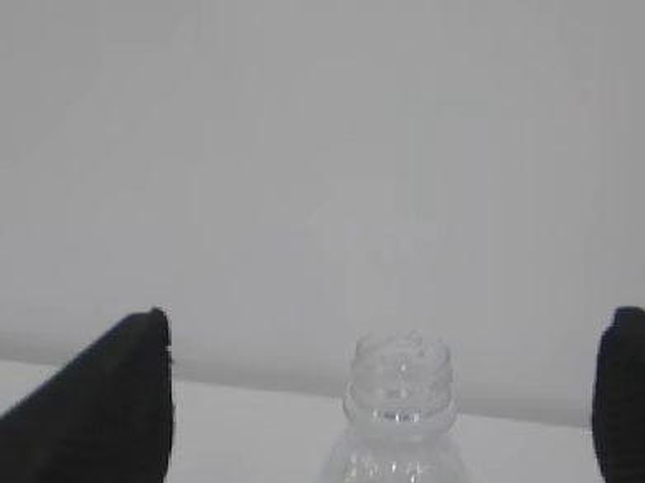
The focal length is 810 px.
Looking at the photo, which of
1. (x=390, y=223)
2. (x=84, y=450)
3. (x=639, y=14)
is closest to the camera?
(x=84, y=450)

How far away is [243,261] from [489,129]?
17.4 centimetres

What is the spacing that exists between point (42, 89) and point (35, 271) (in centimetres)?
12.3

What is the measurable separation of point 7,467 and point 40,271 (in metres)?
0.483

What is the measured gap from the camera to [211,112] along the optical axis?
47.2cm

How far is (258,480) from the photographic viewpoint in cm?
45.6

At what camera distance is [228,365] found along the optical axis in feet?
1.792

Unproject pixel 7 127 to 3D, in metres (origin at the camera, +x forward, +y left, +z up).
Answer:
(0.499, 0.187, 0.069)

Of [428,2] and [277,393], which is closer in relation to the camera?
[428,2]

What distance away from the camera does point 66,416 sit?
0.089m

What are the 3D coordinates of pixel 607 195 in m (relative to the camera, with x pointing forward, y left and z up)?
(0.451, -0.163, 0.026)

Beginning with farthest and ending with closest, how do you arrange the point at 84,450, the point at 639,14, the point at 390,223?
the point at 390,223 > the point at 639,14 > the point at 84,450

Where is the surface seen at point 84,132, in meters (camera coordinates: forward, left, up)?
(0.492, 0.141, 0.065)

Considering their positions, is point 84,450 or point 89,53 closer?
point 84,450

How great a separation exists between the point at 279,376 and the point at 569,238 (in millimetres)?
208

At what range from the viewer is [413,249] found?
0.488 meters

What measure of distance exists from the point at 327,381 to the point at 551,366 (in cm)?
14.3

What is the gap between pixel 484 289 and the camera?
491mm

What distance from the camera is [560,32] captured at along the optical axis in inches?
16.34

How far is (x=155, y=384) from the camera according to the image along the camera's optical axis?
112 mm

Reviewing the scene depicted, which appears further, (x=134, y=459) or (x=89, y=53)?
(x=89, y=53)

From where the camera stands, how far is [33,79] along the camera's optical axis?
1.579 ft

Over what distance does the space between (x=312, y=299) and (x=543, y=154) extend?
6.68 inches
